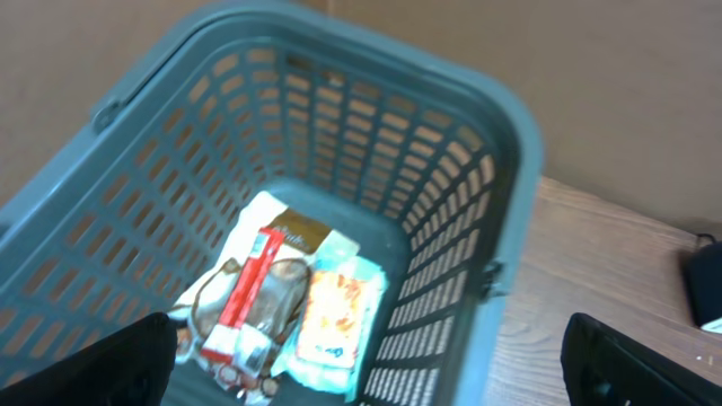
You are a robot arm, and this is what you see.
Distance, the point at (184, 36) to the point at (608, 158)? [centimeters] 58.2
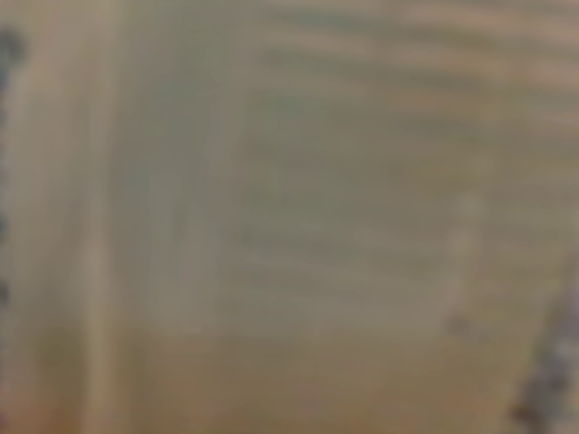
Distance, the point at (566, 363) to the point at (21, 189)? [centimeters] 4.8
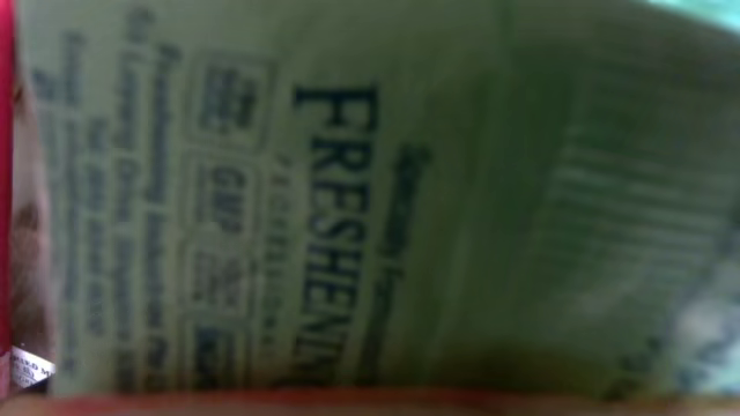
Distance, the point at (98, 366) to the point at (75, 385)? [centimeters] 0.6
